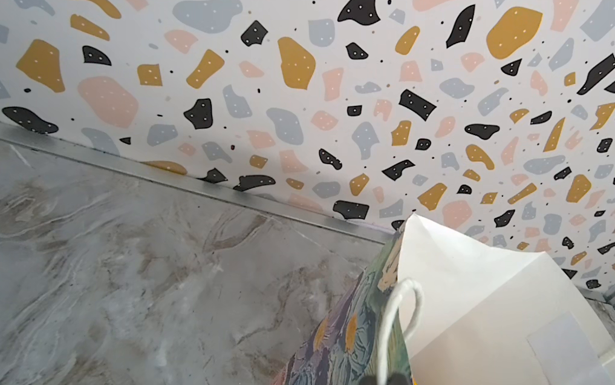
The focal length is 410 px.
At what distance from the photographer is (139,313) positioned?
1.367 feet

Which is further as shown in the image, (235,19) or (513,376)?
(235,19)

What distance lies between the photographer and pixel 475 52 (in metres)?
0.447

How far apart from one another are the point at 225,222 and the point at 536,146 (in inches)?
17.42

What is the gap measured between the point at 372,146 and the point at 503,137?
189 millimetres

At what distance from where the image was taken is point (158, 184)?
1.698ft

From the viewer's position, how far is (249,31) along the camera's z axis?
433 millimetres

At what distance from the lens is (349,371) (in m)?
0.212

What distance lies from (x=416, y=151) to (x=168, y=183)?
31.9 cm

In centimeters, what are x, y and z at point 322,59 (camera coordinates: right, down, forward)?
(1.9, -14.1, 45.5)

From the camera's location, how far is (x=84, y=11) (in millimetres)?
423

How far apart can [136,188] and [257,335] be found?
0.683 ft

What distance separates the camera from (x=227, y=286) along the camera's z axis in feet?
1.535

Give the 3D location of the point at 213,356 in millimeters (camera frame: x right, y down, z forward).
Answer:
(-84, 144, 416)

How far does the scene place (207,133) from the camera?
1.718ft

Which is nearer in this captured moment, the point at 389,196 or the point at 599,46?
the point at 599,46

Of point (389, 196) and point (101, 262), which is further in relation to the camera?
point (389, 196)
